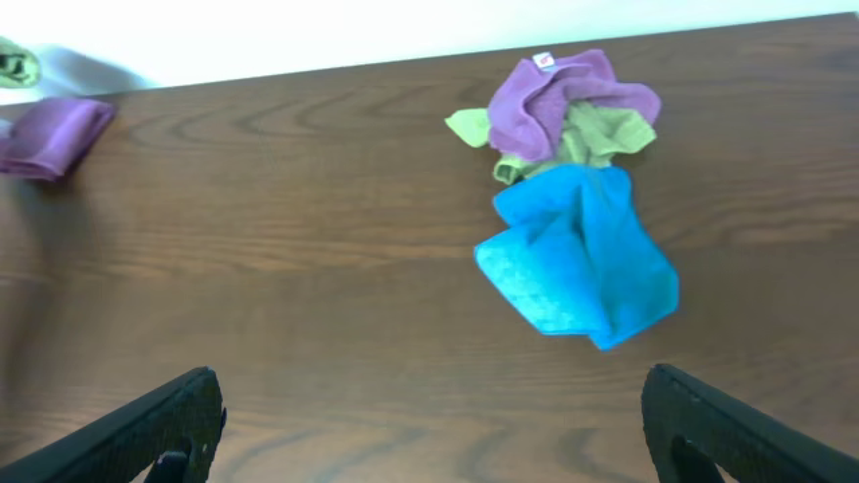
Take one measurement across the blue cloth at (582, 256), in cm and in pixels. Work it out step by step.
Actual size ≈ 17.1 cm
Opposite edges: (505, 295), (641, 227)
Size in the image = √((641 - 505)² + (295 - 227)²) = 152 px
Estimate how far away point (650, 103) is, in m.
0.54
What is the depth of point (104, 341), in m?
0.51
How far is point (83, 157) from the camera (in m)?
0.67
